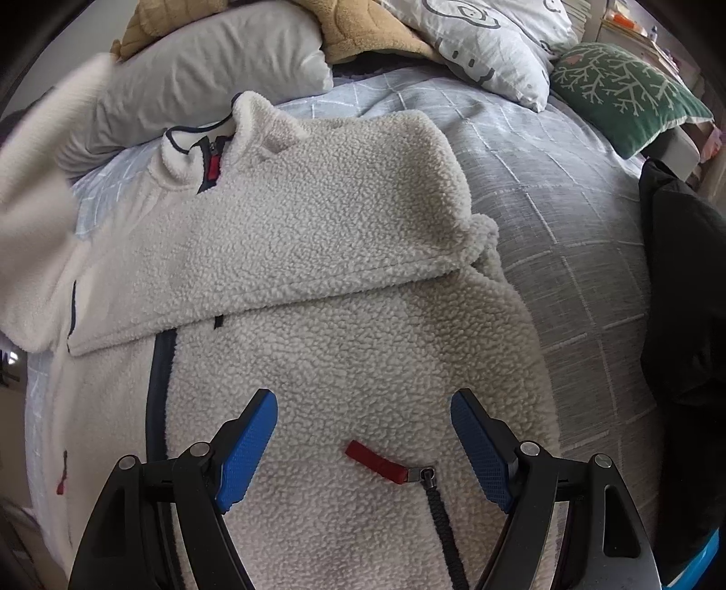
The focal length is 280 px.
cream fleece jacket (x, y) - (344,282)
grey checked bed cover position in the image - (566,218)
